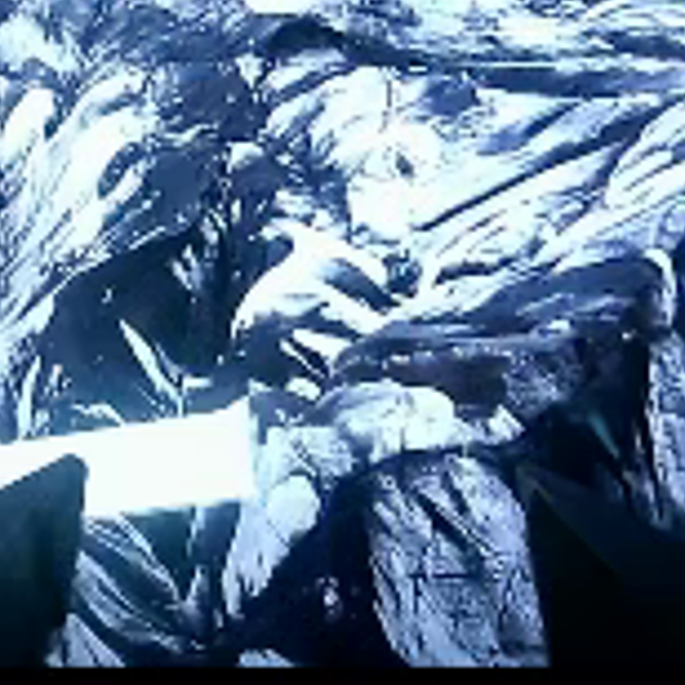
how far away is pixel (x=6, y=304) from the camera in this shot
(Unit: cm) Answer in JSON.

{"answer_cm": 35.6}

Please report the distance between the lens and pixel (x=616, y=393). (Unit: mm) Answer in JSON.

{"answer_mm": 337}

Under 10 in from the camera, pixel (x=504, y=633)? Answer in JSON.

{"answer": false}

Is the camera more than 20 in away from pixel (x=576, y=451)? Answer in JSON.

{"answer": false}

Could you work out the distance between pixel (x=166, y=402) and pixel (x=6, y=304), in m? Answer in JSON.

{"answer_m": 0.067}

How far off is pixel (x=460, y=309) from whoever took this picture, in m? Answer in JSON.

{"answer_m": 0.339}

